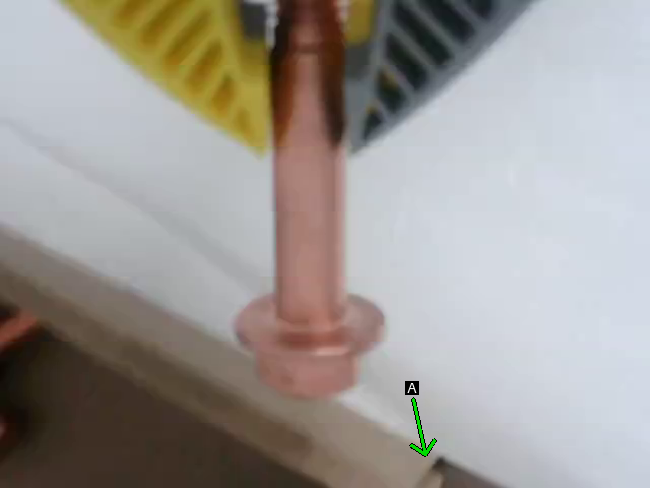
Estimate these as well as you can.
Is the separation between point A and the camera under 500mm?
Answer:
Yes.
